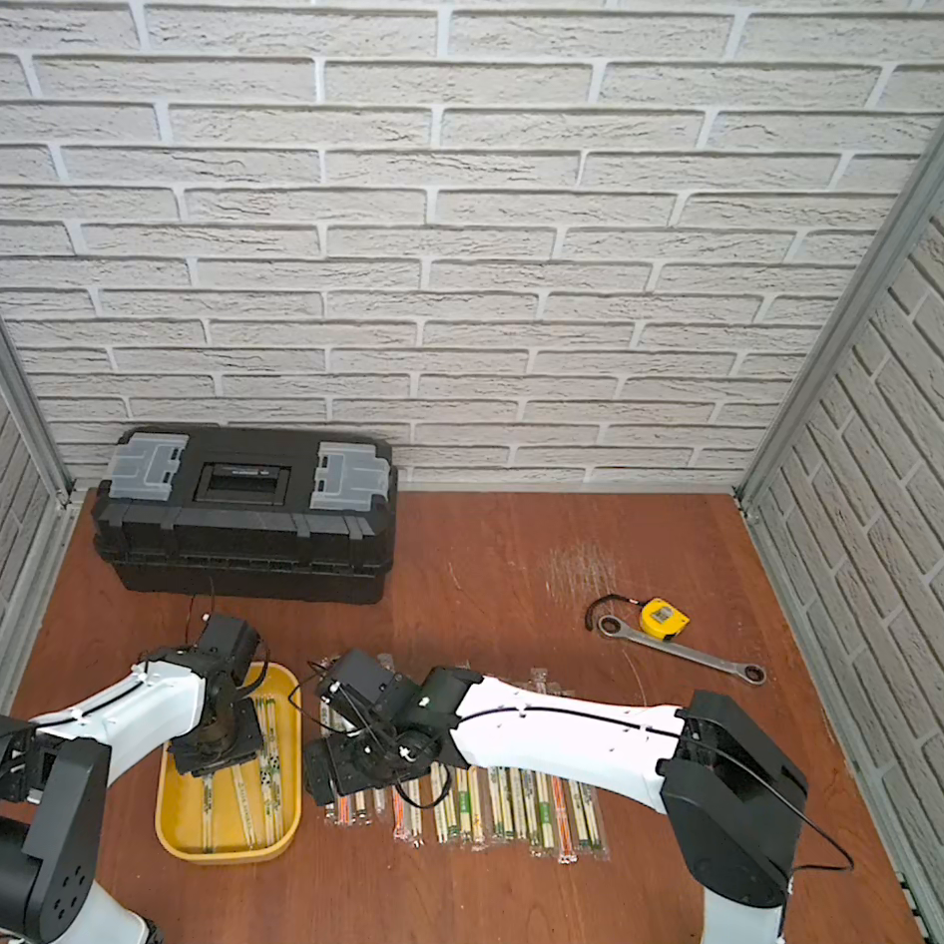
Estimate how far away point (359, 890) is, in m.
0.83
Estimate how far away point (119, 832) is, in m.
0.87
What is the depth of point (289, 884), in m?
0.83
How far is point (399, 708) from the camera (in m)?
0.67
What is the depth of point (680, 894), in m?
0.83
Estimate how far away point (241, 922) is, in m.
0.81
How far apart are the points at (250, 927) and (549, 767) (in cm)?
44.7
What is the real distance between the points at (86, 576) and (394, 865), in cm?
62.2
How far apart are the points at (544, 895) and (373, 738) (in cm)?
30.4
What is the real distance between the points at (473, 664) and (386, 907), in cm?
33.9
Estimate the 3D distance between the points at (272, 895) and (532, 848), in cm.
30.9
